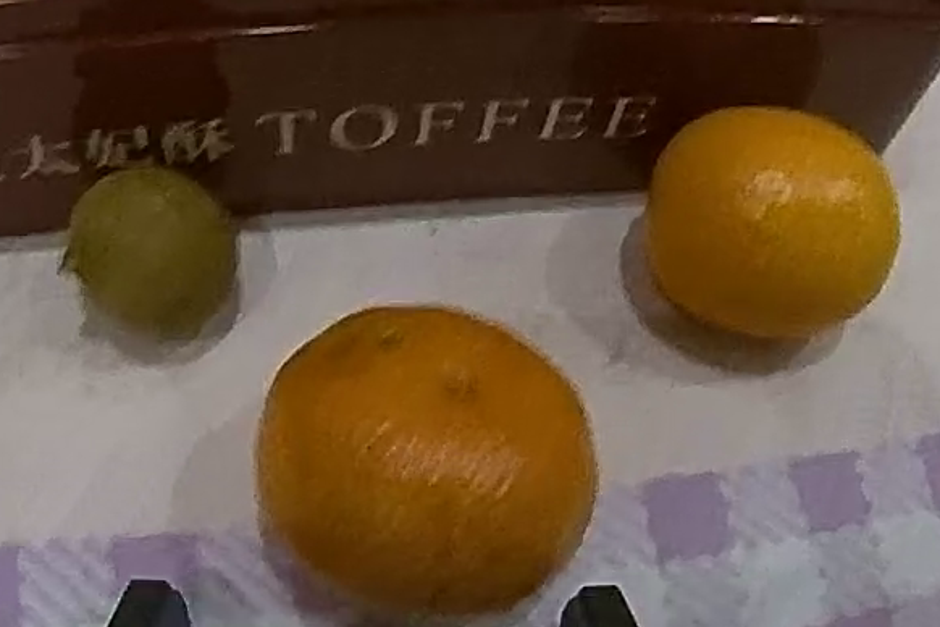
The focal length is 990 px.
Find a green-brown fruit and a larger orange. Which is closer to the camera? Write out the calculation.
Green-brown fruit: at (152, 249), depth ~ 13.3 cm
Larger orange: at (422, 453), depth ~ 10.9 cm
Depths: 10.9 < 13.3
Closer to the camera: larger orange
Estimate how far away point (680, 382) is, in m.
0.149
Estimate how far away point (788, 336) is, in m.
0.143
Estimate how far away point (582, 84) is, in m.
0.139
